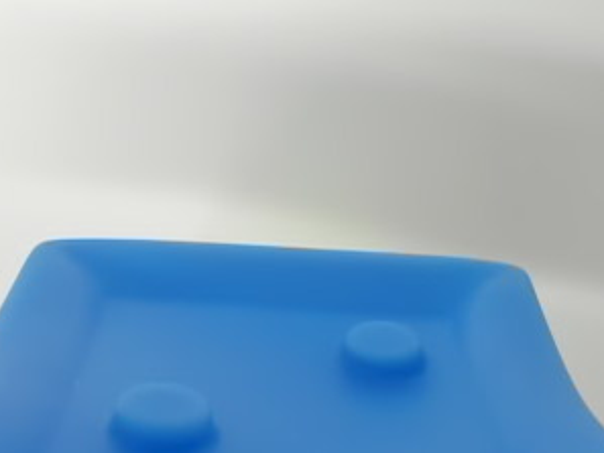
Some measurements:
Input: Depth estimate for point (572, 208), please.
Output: 26.2 cm, roughly.
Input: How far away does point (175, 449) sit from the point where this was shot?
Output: I'd estimate 7.6 cm.
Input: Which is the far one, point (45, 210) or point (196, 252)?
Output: Farther: point (45, 210)
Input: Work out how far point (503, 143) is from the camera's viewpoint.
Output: 25.7 cm, roughly.
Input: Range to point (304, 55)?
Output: Close to 25.1 cm.
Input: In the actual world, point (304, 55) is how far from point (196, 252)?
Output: Close to 15.5 cm.
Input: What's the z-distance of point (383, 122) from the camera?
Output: I'd say 25.6 cm.
